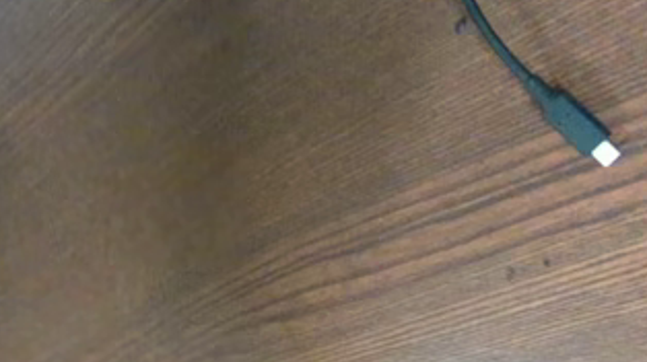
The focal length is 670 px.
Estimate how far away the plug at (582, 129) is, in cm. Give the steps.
Actual size ≈ 4.1 cm
Edges: (532, 79), (613, 161)
Size in pixels = √((613 − 532)² + (161 − 79)²) = 115 px
Distance from the camera = focal length × actual size / size in pixels = 670 × 4.1 / 115 = 23.9 cm
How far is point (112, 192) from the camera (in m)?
0.377
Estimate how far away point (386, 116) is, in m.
0.277
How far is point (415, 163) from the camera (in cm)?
27.5
